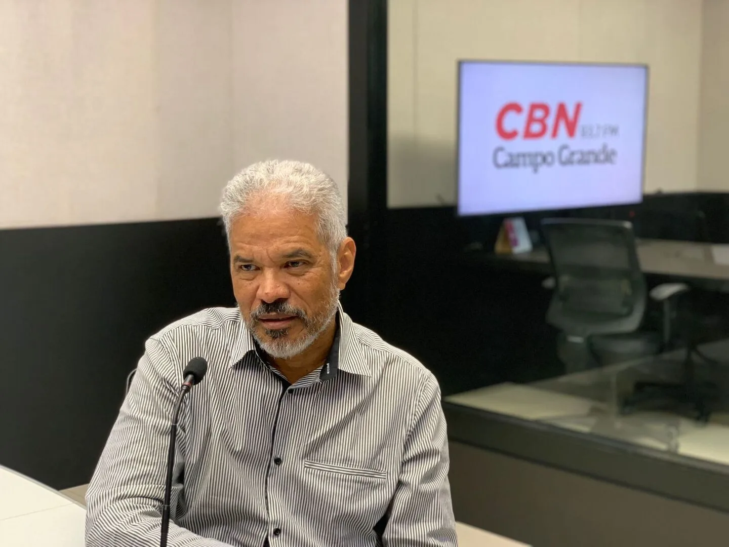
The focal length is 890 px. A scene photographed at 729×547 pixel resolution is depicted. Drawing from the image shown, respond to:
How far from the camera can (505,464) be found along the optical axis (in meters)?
3.32

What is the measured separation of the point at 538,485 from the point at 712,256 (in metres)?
1.02

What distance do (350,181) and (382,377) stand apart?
200 cm

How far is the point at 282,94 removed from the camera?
3793 mm

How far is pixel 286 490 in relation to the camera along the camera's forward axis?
163cm

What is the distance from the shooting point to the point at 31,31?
320 cm

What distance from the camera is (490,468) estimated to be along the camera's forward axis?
3.37 metres

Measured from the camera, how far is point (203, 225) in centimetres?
365

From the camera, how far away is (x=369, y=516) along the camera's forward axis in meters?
1.62

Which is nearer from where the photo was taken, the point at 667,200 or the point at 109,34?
the point at 667,200

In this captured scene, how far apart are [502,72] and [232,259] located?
1985 mm

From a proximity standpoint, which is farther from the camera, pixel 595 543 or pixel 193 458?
pixel 595 543

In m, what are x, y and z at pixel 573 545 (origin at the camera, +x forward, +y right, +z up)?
(3.12, 0.73, -0.95)

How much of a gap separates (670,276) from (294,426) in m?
1.73

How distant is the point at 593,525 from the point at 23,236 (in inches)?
87.0

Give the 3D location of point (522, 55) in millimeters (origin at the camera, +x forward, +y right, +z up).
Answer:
(3246, 572, 789)

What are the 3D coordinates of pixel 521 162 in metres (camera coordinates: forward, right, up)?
(3.33, 0.58, 0.41)

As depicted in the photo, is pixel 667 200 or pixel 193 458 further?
pixel 667 200

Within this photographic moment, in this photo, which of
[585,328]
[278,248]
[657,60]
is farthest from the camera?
[585,328]

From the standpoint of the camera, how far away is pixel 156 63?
3.58 m

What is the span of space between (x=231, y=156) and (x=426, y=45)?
3.31 feet

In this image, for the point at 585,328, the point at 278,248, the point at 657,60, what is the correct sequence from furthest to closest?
the point at 585,328, the point at 657,60, the point at 278,248

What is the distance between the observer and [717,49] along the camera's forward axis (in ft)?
8.79
